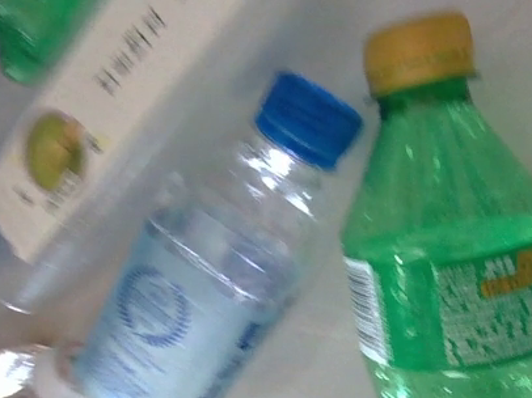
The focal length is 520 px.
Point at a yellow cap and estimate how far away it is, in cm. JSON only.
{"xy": [422, 50], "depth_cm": 13.7}
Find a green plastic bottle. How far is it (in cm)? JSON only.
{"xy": [29, 1], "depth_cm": 17.1}
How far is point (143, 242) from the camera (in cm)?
17.4
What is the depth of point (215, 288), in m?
0.17
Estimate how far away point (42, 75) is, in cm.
17.1
